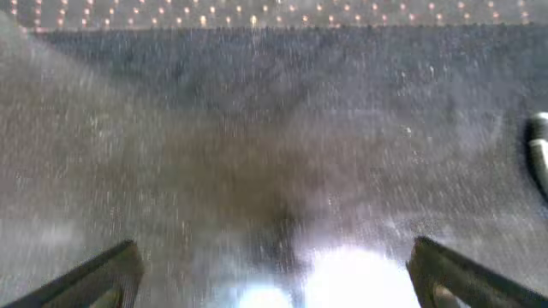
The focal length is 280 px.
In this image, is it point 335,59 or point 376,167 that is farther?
point 335,59

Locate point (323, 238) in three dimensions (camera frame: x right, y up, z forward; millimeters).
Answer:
(49, -73, 244)

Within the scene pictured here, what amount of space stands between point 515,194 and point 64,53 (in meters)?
0.469

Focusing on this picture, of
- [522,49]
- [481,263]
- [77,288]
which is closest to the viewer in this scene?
[77,288]

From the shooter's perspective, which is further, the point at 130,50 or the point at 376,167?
the point at 130,50

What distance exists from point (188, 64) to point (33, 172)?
0.623 ft

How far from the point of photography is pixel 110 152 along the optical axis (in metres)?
0.276

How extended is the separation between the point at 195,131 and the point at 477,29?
0.298m

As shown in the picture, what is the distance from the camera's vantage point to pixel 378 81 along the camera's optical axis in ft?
0.890

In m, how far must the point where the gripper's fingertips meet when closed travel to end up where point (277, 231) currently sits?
0.155

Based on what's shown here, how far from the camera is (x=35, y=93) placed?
296mm

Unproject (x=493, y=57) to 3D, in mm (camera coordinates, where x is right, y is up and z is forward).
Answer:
(219, 94, 266)

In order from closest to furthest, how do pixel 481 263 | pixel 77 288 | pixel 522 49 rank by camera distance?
1. pixel 77 288
2. pixel 481 263
3. pixel 522 49

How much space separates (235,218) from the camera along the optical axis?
0.253 m

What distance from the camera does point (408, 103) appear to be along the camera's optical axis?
264mm

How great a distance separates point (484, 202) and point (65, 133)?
0.405 m

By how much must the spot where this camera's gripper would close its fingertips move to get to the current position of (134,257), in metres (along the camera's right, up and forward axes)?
(-0.048, -0.001, 0.002)

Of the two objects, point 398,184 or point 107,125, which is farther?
point 107,125

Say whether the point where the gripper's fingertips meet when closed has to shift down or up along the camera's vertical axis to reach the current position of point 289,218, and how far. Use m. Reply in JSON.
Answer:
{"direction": "down", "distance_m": 0.022}

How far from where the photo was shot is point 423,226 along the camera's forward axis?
0.787ft

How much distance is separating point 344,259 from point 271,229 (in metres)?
0.068

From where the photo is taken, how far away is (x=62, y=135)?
0.929 ft

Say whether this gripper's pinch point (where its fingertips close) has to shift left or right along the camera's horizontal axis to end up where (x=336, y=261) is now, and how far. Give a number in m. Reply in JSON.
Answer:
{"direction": "right", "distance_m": 0.059}

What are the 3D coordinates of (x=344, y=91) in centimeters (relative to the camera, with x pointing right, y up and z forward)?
(7.5, 6.2, 27.2)

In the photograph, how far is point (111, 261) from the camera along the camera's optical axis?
8.5 centimetres

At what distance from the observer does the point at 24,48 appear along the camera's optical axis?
0.310 metres

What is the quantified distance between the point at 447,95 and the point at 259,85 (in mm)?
181
